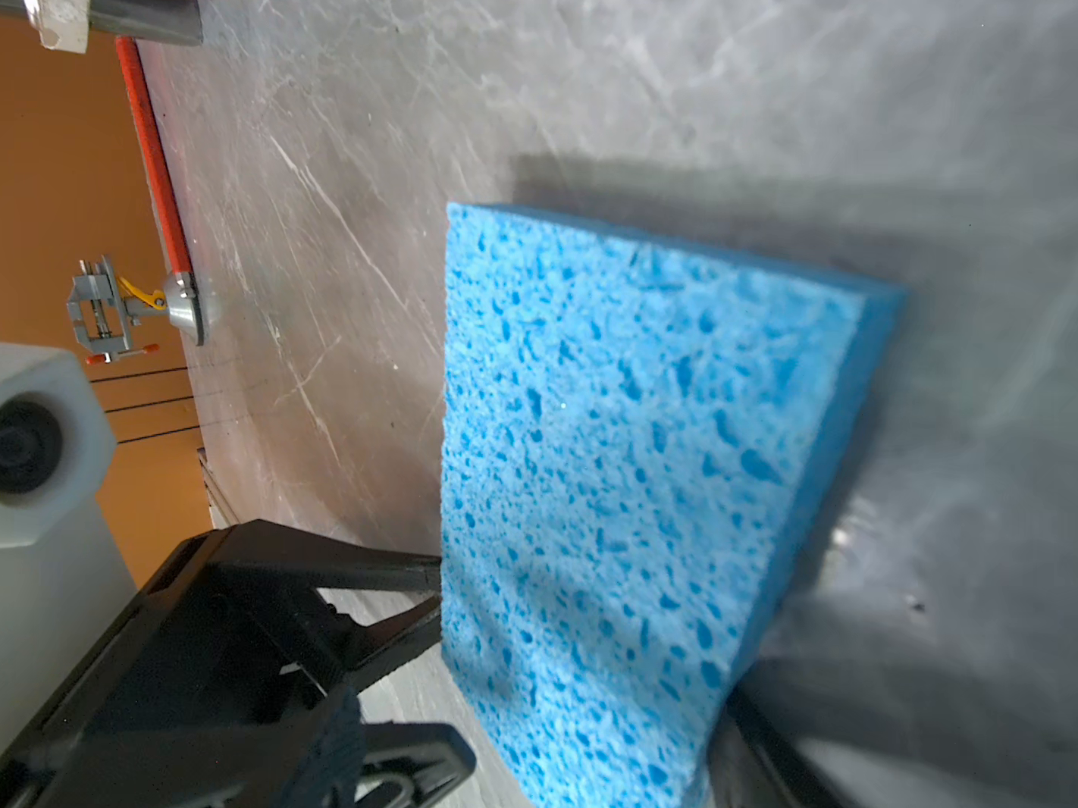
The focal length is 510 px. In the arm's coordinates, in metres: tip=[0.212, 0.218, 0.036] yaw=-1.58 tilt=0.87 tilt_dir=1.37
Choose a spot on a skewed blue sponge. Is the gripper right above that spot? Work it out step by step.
Skewed blue sponge: pixel (656, 369)
Spot straight below the gripper: (580, 682)
Offset right in the image: about 0.013 m
Offset up in the image: about 0.062 m
Image right, in the arm's axes = (cos(yaw), sin(yaw)) = (cos(-1.58), sin(-1.58)) = (-0.009, -1.000)
Image up, in the arm's axes = (-sin(yaw), cos(yaw)) = (1.000, -0.009)
Move = offset right * image right + offset up * image up = 0.013 * (-0.009, -1.000) + 0.062 * (1.000, -0.009) = (0.062, -0.014) m
Goal = tip + move = (0.212, 0.218) + (0.062, -0.014) = (0.274, 0.204) m
Distance to move = sqrt(0.062^2 + (-0.014)^2) = 0.064 m
Lined up (within 0.02 m)? 0.064 >= 0.02, so no
